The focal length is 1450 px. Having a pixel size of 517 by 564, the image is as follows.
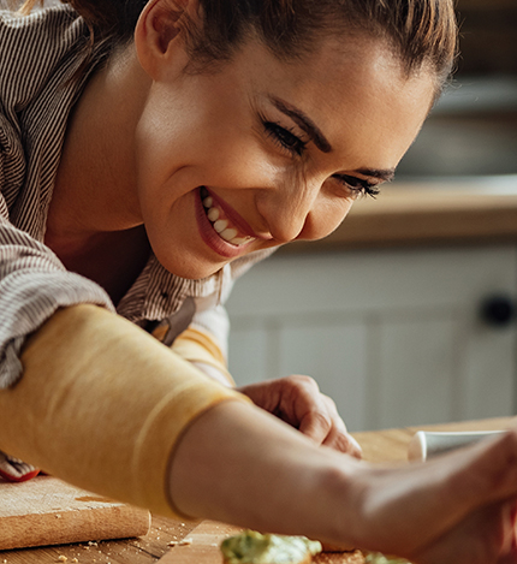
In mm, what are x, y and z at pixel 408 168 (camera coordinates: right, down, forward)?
(294, -222, 2846)

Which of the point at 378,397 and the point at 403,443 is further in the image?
the point at 378,397

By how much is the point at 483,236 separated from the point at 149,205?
123cm

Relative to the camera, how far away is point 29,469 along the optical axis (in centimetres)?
129

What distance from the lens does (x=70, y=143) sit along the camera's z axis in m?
1.32

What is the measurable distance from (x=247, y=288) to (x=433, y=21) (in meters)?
1.17

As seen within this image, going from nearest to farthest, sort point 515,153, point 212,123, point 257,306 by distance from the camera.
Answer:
point 212,123 → point 257,306 → point 515,153

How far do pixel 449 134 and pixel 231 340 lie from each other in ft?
3.08

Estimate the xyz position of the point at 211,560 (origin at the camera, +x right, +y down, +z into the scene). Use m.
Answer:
(-0.04, 0.21, 1.11)

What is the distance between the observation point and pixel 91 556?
3.87ft

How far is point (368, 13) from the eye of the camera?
1149 mm

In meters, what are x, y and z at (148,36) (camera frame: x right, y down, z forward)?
(-0.09, -0.21, 1.23)

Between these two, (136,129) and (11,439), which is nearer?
(11,439)

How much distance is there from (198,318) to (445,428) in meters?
0.29

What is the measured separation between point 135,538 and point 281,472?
0.42 m

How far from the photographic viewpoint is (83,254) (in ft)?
4.86

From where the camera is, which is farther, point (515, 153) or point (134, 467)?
point (515, 153)

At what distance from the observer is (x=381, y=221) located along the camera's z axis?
2302mm

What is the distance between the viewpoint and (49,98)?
1293 mm

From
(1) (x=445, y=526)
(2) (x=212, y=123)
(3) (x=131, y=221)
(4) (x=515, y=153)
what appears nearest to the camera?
(1) (x=445, y=526)

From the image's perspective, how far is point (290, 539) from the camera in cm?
108

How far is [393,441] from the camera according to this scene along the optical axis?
1.50 m

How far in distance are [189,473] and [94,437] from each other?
7 cm
